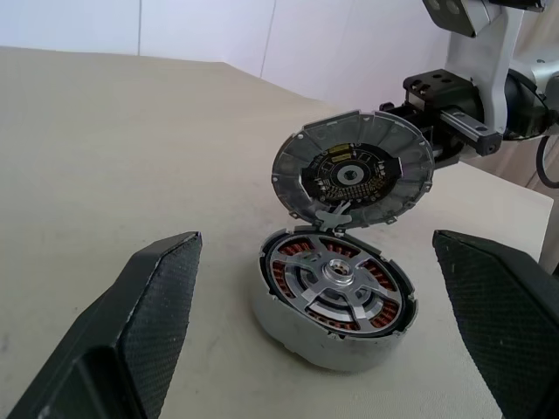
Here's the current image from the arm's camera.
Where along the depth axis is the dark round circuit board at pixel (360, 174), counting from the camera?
about 7.2 inches
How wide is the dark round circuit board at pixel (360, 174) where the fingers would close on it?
about 2.0 inches
